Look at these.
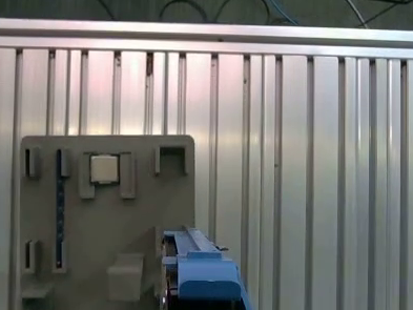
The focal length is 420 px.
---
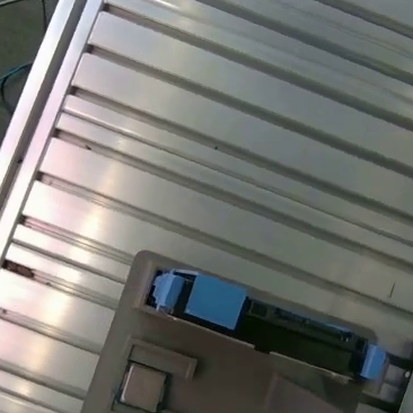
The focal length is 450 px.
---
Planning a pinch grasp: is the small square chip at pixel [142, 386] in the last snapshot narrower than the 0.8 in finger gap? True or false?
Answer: false
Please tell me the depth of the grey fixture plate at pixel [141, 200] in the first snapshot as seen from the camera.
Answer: Close to 19.6 in.
